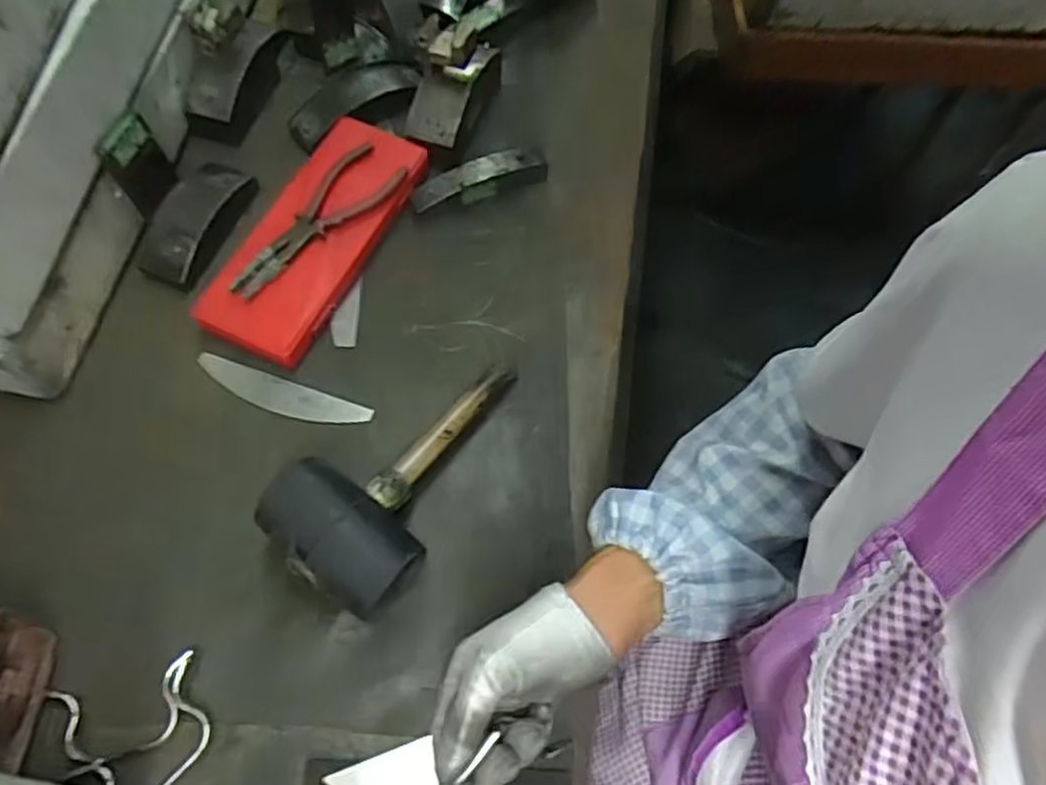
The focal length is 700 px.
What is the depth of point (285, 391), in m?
0.585
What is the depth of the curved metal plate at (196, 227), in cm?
63.4
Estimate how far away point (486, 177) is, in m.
0.646
